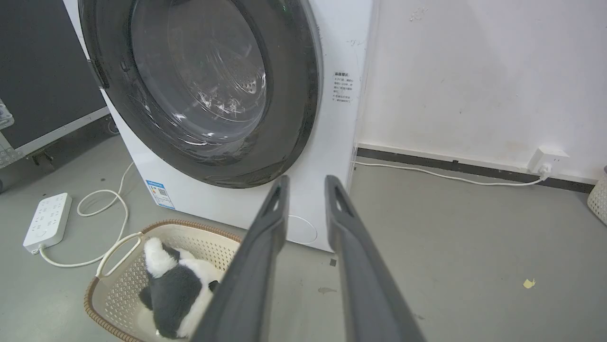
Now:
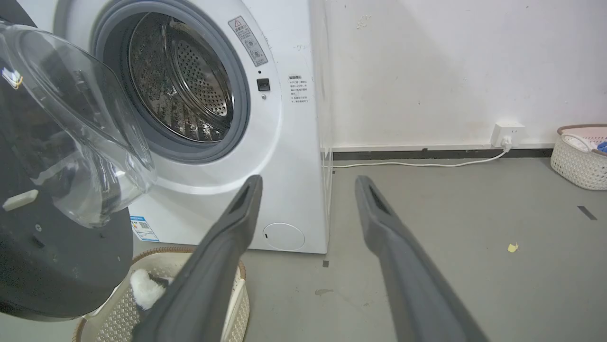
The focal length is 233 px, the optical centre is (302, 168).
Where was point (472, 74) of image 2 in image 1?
[525, 91]
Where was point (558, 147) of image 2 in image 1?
[601, 186]
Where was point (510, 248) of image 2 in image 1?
[526, 283]
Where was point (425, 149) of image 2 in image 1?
[455, 161]
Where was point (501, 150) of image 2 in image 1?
[538, 177]
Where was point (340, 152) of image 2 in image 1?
[364, 148]
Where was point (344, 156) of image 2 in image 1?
[367, 154]
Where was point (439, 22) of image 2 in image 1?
[503, 27]
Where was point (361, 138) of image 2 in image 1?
[390, 138]
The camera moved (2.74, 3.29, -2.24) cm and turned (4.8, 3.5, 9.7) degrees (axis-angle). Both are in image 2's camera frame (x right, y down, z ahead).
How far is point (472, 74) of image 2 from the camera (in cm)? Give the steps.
Same point in image 1: (525, 91)
Lens distortion: too large to triangulate
Depth: about 81.1 cm
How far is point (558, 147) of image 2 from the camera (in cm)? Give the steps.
Same point in image 1: (601, 186)
Lens distortion: too large to triangulate
Depth: about 82.0 cm
